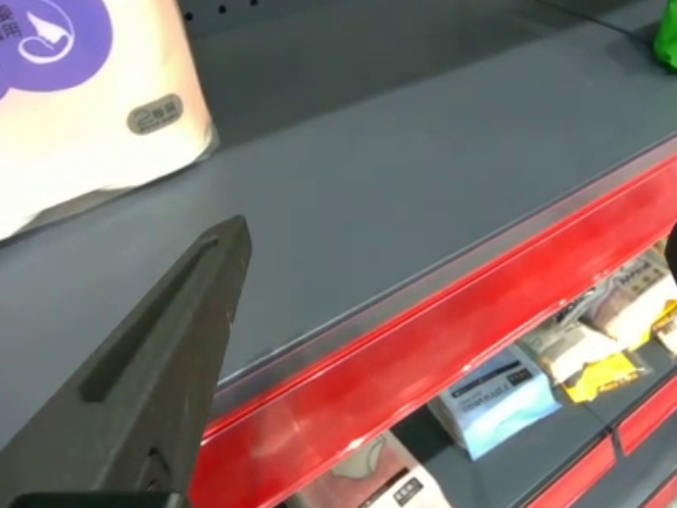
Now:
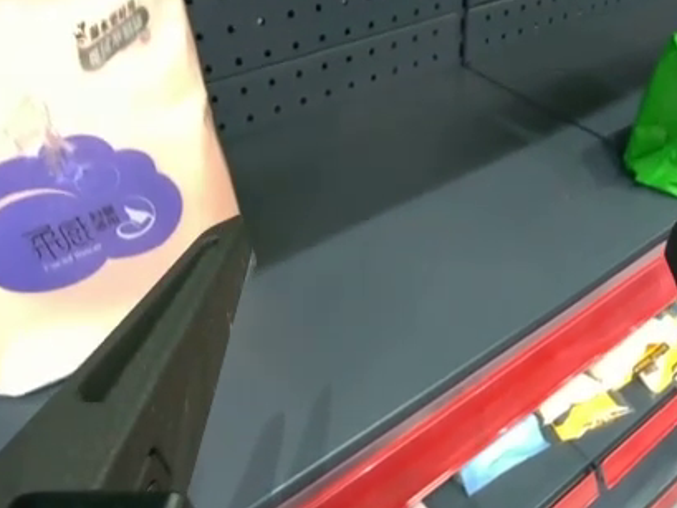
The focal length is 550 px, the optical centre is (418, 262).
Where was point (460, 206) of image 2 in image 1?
[465, 91]
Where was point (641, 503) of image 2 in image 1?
[654, 482]
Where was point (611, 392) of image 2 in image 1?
[627, 353]
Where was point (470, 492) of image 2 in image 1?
[474, 457]
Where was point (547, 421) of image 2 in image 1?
[557, 380]
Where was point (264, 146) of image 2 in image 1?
[237, 40]
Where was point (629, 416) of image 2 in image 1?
[648, 377]
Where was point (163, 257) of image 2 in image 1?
[90, 97]
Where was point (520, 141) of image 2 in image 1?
[533, 35]
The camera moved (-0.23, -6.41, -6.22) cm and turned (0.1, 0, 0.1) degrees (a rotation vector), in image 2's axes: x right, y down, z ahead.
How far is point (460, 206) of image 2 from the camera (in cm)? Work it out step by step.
In image 1: (465, 91)
Lens distortion: small
Without the rotation = (465, 91) rotated by (-0.1, 0, -0.1) degrees = (465, 92)
Shift in y = 92 - 206 = -114 px
Pixels from centre = 92 - 262 = -170 px
Depth = (focal length * move down - pixels from centre * move ahead) / shift = (550 * (-6.41) - (-170) * (-6.22)) / (-114) = (-3525.5 - 1057.4) / (-114) = -4582.9 / (-114) = 40.2 cm
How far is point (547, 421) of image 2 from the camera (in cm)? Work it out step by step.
In image 1: (557, 380)
Lens distortion: small
Without the rotation = (557, 380) rotated by (-0.1, 0, -0.1) degrees = (557, 381)
Shift in y = 381 - 421 = -40 px
Pixels from centre = 381 - 262 = 119 px
Depth = (focal length * move down - pixels from centre * move ahead) / shift = (550 * (-6.41) - 119 * (-6.22)) / (-40) = (-3525.5 - (-740.18)) / (-40) = -2785.32 / (-40) = 69.6 cm
